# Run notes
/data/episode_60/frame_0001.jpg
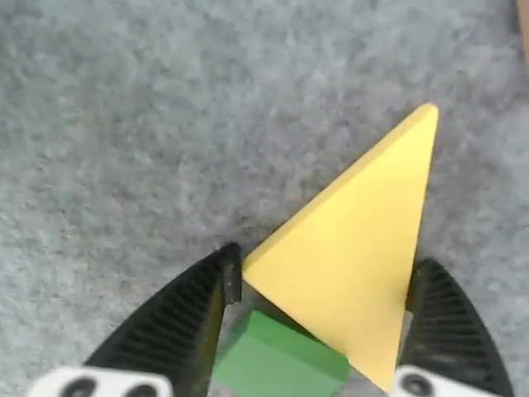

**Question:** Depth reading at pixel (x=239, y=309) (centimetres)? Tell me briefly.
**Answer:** 12.9 cm.

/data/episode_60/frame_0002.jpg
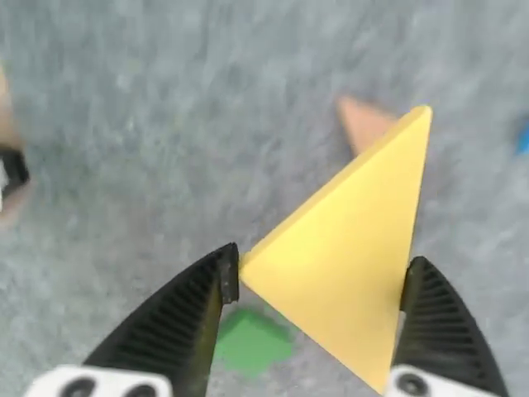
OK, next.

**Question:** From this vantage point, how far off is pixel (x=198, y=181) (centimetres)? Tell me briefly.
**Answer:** Pixel (x=198, y=181) sits about 16.7 cm away.

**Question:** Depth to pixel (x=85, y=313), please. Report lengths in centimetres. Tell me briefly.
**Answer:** I'd estimate 20.0 cm.

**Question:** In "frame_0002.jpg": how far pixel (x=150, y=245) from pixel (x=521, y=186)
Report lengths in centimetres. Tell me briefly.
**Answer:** roughly 18.1 cm

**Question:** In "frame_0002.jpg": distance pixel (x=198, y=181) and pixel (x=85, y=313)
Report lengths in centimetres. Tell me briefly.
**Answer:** About 10.0 cm, straight-line.

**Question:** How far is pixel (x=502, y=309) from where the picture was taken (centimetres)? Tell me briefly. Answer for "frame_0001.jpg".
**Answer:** Close to 12.3 cm.

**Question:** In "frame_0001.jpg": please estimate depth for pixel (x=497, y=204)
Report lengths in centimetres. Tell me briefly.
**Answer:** It's 10.6 cm away.

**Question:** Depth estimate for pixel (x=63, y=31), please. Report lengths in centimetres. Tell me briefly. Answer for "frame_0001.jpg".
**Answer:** 9.0 cm or so.

